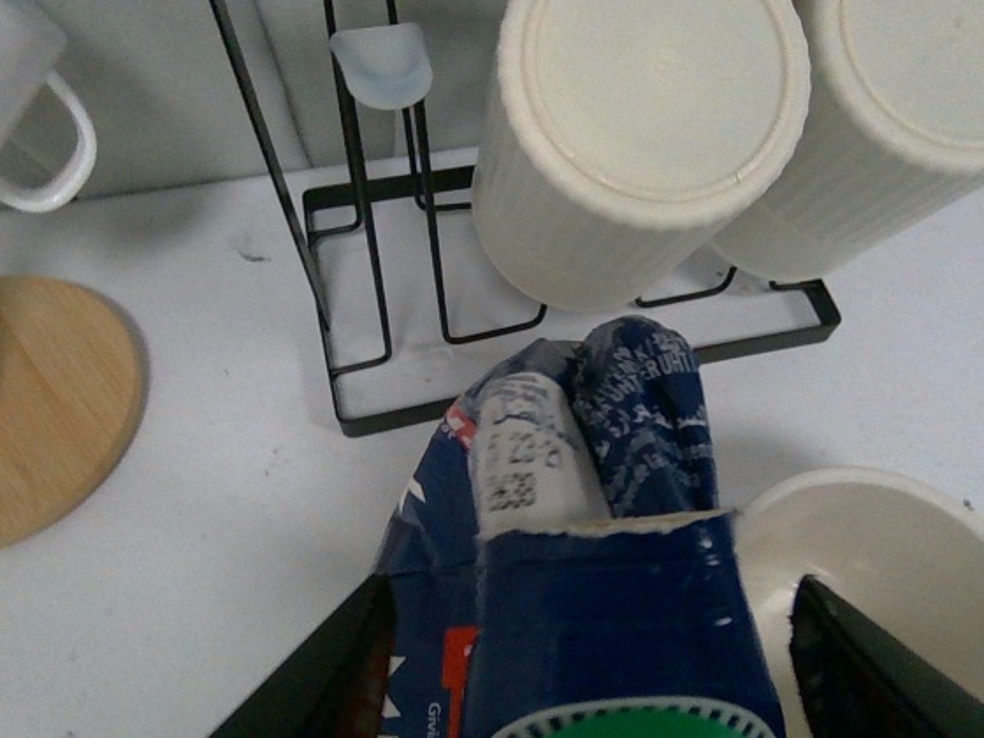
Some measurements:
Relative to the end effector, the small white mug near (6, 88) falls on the left.
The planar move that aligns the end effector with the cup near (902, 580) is one hundred sixteen millimetres right and eighty-three millimetres down.
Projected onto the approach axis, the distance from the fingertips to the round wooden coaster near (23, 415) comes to one hundred sixty millimetres.
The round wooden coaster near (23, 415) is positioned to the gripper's left.
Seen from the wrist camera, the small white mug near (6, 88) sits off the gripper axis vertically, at fifty-six millimetres up.
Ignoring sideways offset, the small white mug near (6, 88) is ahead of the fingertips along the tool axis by one hundred thirty-four millimetres.
